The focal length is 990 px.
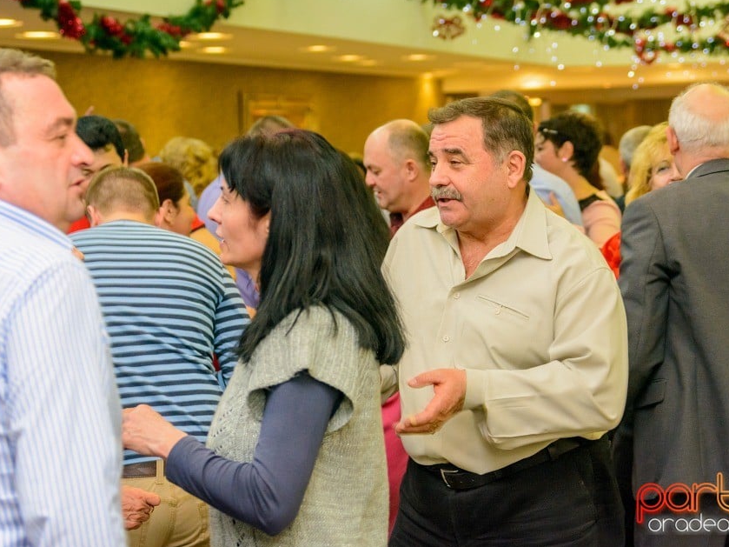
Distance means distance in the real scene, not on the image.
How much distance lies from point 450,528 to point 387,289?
33.9 inches

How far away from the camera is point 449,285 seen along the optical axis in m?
2.61

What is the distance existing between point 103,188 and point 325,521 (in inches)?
62.7

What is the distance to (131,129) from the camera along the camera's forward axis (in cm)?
544

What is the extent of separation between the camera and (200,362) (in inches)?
109

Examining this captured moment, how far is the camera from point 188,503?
2.70 metres

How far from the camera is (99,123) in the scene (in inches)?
179

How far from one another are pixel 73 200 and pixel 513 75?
13890 mm

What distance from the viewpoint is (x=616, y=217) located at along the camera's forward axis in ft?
16.1

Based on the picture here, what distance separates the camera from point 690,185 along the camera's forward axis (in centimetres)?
297

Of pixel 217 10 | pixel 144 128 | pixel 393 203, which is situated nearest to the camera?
pixel 393 203

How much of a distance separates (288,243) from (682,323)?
1.52 m

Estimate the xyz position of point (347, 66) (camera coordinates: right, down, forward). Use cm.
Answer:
(-22, -272, 1303)

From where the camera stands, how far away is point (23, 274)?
1.39 metres

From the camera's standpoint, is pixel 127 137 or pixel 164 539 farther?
pixel 127 137

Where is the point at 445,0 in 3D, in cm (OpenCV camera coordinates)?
(79, -266, 967)

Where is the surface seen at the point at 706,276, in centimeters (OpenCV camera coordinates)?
(100, 1, 290)

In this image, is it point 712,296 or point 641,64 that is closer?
point 712,296

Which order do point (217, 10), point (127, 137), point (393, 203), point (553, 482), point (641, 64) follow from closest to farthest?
point (553, 482) → point (393, 203) → point (127, 137) → point (217, 10) → point (641, 64)

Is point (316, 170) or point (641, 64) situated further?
point (641, 64)

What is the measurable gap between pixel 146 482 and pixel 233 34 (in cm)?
700

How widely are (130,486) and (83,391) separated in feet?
4.21

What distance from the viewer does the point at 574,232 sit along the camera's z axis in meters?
2.57
